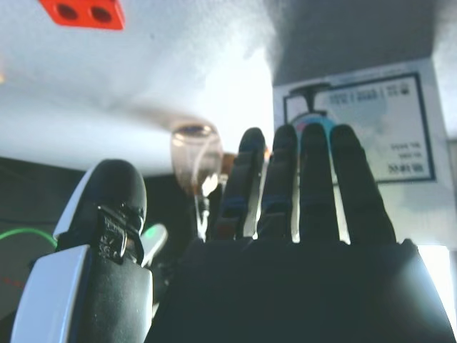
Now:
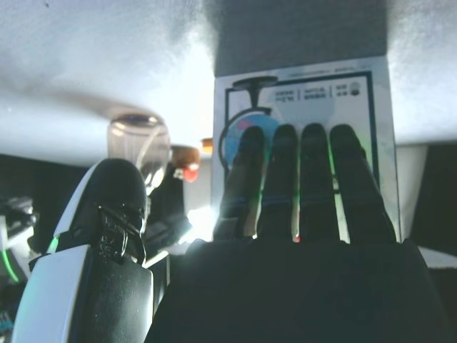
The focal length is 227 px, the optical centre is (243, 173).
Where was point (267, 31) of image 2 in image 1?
[326, 45]
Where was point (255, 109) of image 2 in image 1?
[312, 113]
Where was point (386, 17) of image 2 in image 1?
[434, 24]
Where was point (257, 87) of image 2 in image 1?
[312, 93]
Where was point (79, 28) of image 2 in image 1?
[172, 54]
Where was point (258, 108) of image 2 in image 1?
[315, 111]
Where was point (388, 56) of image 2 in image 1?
[434, 57]
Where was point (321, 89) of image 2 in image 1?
[373, 91]
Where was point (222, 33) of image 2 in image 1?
[287, 49]
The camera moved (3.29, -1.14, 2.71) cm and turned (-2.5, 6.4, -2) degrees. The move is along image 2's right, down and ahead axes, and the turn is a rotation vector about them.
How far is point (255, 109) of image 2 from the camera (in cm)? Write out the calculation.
Match in image 1: (312, 113)
Lens distortion: small
With the camera's turn undone = (312, 113) rotated by (2.5, -6.4, 2) degrees = (288, 106)
Disparity in x = 288 - 255 = 33 px
Pixels from centre = 288 - 243 = 45 px
Depth = (focal length * move right - pixels from centre * move ahead) / disparity = (227 * 3.29 - 45 * 2.71) / 33 = (746.83 - 121.95) / 33 = 624.88 / 33 = 18.9 cm
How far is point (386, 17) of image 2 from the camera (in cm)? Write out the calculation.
Match in image 1: (434, 24)
Lens distortion: too large to triangulate
Depth ~ 13.4 cm
